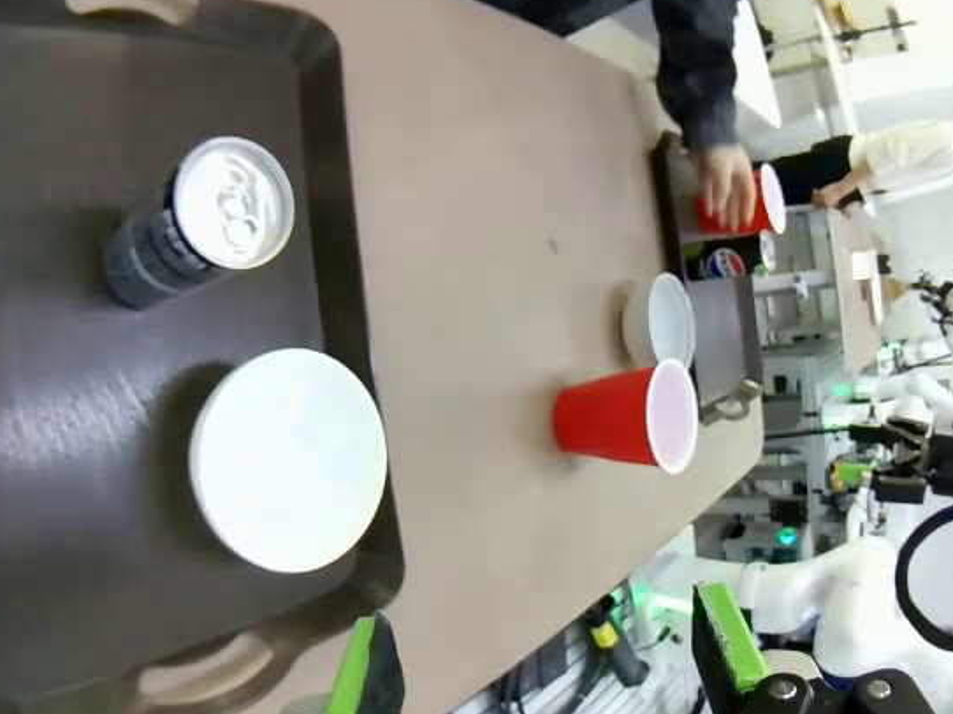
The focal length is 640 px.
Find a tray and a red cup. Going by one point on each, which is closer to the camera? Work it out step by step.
Tray: at (95, 579), depth ~ 27.9 cm
Red cup: at (639, 415), depth ~ 52.4 cm
Depths: 27.9 < 52.4
Answer: tray
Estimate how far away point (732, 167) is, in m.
0.685
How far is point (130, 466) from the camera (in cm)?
30.1
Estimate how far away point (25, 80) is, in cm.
23.9
